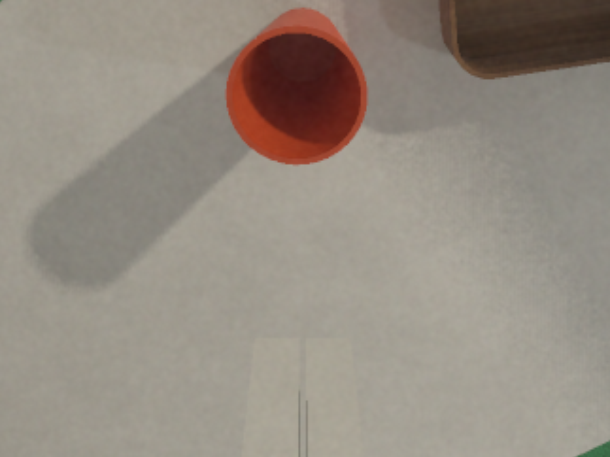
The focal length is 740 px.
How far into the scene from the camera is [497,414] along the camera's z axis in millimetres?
559

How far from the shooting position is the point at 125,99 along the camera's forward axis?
0.460 meters

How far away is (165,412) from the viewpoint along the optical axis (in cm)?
56.5

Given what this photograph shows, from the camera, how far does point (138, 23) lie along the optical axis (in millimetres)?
440

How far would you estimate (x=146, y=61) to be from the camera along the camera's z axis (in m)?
0.449

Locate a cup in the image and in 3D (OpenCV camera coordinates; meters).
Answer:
[297, 89], at (-0.004, -0.082, 0.435)

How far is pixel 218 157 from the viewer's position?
47.5cm

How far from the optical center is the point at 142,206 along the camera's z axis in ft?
1.611

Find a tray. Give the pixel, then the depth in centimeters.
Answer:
(567, 8), 42.8 centimeters
